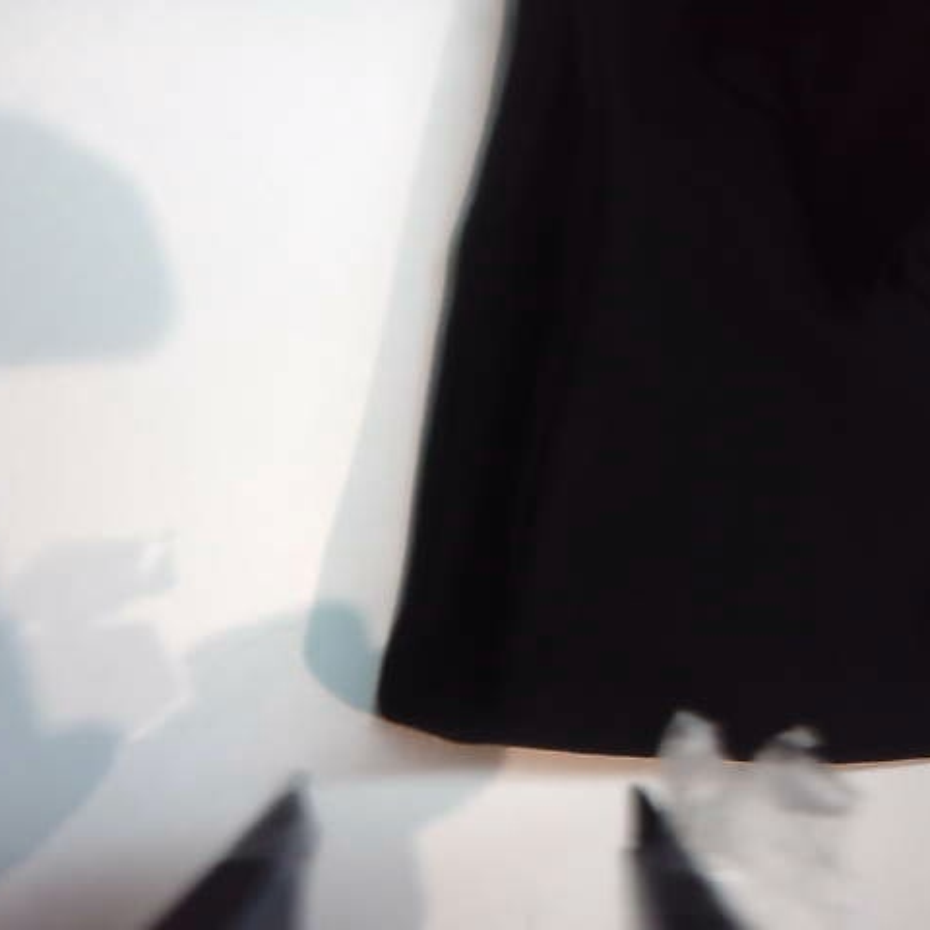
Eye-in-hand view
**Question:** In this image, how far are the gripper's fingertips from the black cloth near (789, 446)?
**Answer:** approx. 15.5 centimetres

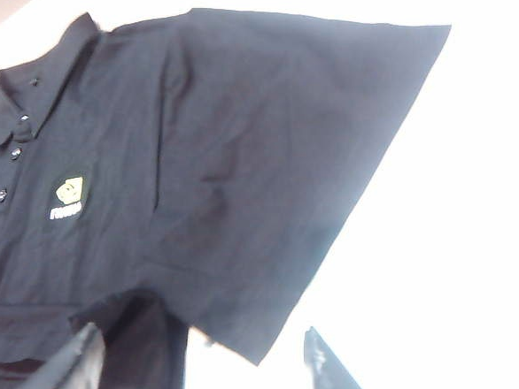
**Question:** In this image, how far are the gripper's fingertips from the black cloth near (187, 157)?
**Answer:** approx. 18.2 centimetres

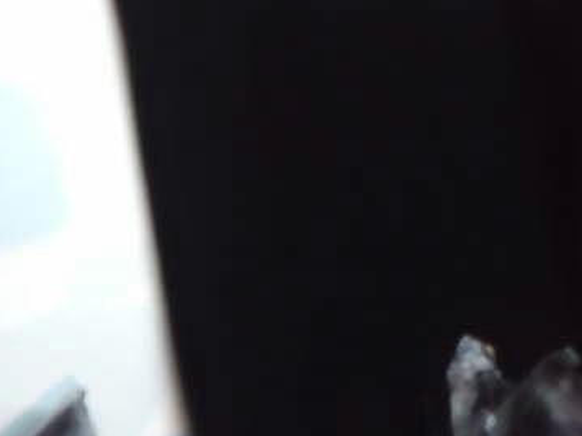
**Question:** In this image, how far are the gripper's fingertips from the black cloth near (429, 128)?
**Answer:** approx. 8.9 centimetres

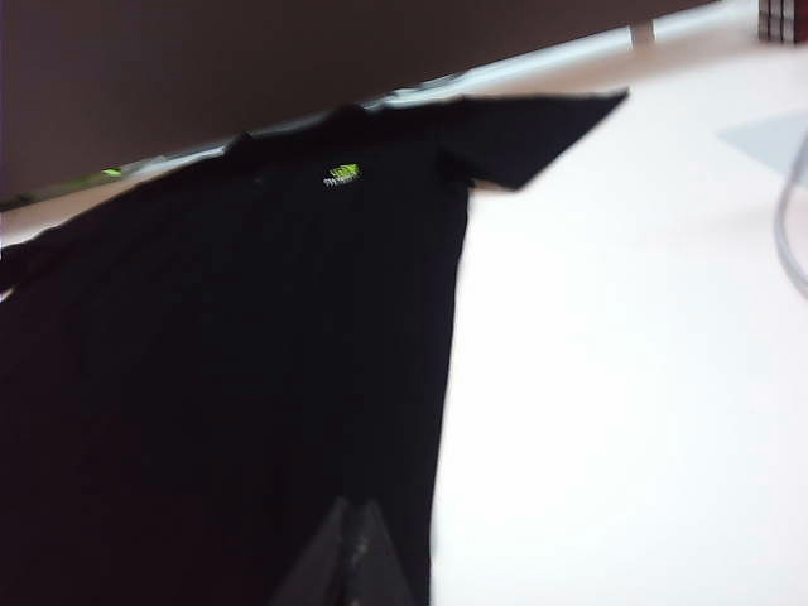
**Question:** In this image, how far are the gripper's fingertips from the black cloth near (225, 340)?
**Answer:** approx. 32.1 centimetres

